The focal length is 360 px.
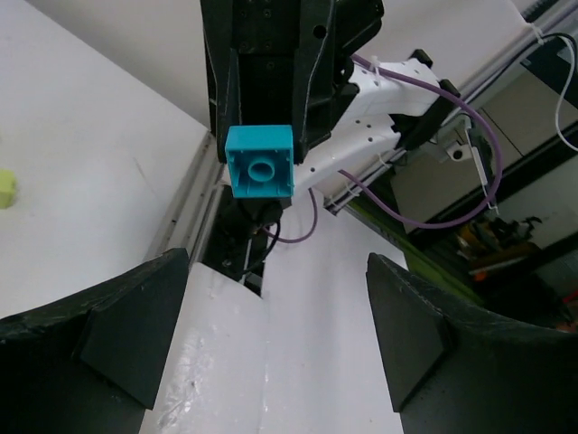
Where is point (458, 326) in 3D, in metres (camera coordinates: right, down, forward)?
(0.035, 0.022, 0.073)

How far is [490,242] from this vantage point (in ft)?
15.024

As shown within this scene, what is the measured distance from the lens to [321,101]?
0.220 metres

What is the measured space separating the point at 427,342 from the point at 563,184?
4714 millimetres

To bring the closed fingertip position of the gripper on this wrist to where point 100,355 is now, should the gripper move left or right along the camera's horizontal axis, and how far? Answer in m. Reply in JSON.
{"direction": "left", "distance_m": 0.039}

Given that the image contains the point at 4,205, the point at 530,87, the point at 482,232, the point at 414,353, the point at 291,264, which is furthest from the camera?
the point at 482,232

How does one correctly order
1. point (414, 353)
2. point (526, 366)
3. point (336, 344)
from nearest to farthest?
point (526, 366), point (414, 353), point (336, 344)

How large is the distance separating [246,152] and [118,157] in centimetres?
46.1

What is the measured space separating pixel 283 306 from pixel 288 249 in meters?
0.138

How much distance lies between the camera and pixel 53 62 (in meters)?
0.580

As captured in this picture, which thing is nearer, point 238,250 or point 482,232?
point 238,250

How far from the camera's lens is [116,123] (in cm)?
59.3

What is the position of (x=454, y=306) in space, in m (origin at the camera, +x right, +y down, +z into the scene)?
(0.041, 0.021, 0.087)

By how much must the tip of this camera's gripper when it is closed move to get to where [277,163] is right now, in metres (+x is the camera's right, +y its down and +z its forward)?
(0.001, -0.045, 0.025)

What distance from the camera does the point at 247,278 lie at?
590 millimetres

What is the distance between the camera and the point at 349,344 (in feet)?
2.181

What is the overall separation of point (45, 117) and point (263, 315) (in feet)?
1.423

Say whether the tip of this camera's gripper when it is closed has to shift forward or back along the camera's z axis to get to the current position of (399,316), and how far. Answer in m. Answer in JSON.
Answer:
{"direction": "back", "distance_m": 0.045}

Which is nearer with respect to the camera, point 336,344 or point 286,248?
point 336,344

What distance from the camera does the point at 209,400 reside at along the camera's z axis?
0.421 meters

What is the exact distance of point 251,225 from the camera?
0.576 m

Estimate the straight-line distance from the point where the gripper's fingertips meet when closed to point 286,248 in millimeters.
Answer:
560

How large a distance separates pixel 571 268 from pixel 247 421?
467.0 centimetres

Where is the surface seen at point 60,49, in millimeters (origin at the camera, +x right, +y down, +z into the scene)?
(-397, -296, 608)

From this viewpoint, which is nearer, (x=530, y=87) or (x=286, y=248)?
(x=286, y=248)

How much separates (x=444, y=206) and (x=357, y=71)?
3730 mm

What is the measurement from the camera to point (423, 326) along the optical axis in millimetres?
86
